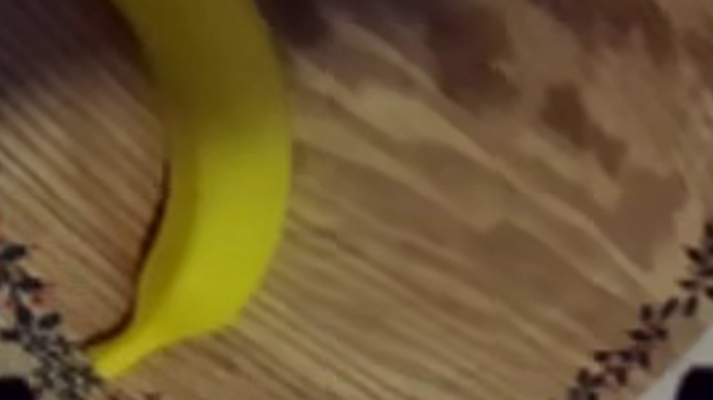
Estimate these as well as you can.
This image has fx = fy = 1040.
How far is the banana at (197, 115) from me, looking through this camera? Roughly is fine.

Close to 25cm.

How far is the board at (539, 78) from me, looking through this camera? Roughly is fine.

Close to 31cm.

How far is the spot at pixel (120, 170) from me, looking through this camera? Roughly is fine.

Close to 28cm.

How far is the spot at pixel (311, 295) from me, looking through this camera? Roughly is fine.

Close to 31cm.

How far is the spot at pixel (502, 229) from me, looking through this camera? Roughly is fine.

Close to 33cm.

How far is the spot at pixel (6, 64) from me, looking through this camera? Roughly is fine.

Close to 25cm.

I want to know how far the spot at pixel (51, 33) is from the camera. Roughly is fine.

Approximately 25cm.

